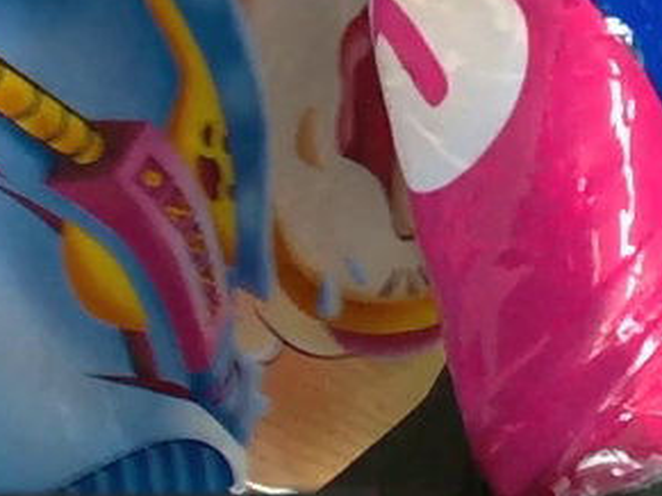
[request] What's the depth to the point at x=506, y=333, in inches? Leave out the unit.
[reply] 3.2
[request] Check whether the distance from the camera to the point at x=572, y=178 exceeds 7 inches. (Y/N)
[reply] N
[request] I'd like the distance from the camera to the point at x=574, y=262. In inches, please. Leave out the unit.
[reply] 3.1
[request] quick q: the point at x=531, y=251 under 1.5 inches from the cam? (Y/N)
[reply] N
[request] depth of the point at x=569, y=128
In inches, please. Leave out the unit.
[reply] 3.2
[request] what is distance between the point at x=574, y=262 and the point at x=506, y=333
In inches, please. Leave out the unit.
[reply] 0.3
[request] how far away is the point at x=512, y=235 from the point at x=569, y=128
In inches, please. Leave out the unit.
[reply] 0.4
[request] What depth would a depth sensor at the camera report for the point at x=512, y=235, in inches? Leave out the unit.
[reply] 3.2
